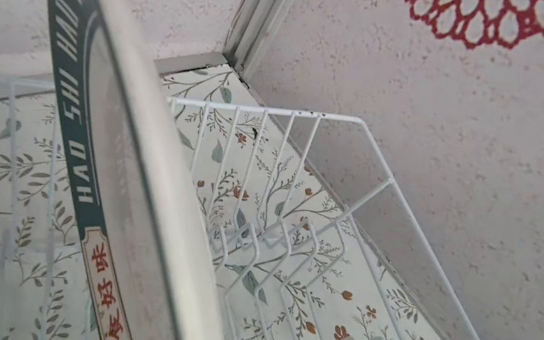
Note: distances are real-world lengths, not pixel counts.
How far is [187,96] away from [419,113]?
254mm

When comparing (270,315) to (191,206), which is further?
(270,315)

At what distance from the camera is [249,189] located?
1.446ft

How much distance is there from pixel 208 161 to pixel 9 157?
18.3 cm

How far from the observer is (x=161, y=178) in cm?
7.1

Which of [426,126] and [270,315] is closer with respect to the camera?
[270,315]

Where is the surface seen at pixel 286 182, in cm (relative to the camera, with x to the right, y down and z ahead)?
(1.3, 1.2, 47.3)

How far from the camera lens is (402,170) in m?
0.508

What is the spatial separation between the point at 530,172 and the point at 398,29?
181 millimetres

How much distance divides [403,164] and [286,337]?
0.240m

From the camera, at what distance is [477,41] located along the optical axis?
1.393ft

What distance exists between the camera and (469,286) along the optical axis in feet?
1.606

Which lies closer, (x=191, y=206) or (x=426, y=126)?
(x=191, y=206)

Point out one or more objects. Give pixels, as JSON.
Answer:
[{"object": "white wire dish rack", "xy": [346, 176]}, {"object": "round teal-rimmed plate", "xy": [141, 203]}]

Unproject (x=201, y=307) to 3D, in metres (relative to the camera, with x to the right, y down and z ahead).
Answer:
(-0.012, 0.021, 0.071)

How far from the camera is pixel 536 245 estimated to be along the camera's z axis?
1.437ft

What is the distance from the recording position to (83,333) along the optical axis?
0.285 meters

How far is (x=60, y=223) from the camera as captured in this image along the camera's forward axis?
1.056 feet
